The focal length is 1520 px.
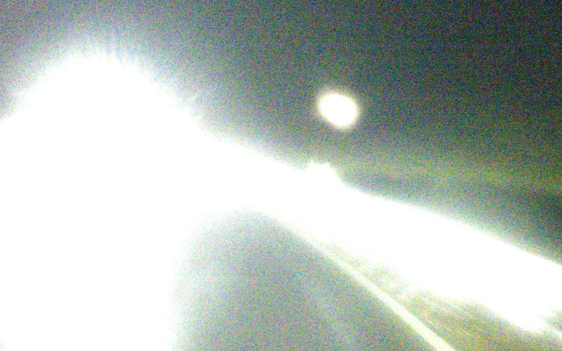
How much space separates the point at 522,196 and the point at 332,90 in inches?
581

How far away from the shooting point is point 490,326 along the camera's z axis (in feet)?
40.8

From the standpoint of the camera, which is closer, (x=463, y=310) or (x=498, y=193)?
(x=463, y=310)

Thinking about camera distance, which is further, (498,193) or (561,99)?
(561,99)

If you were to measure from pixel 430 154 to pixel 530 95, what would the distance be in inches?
122

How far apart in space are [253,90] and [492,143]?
6.89 m

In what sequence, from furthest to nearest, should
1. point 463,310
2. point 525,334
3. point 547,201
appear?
point 547,201
point 463,310
point 525,334

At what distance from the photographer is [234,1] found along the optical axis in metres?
39.7

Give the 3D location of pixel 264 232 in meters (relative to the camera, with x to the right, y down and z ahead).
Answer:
(-0.45, 1.50, 39.95)

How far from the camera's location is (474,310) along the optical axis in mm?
13665

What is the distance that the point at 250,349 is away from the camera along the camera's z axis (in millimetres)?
11759

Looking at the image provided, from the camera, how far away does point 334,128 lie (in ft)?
131

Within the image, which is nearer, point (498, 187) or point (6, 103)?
point (498, 187)

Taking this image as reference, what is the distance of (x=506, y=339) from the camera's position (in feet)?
38.1

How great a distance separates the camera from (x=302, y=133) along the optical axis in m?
40.0

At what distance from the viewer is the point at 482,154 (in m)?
36.0

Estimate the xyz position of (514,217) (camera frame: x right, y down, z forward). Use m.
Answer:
(3.68, 0.65, 23.96)

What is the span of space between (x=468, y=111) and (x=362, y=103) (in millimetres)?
6743

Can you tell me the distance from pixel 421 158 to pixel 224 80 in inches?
218

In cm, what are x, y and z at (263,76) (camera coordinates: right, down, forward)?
(-46, -260, 3993)

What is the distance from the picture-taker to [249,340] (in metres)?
12.4

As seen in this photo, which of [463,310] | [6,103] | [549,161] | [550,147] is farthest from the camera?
[6,103]

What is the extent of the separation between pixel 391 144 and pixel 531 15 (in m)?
30.8
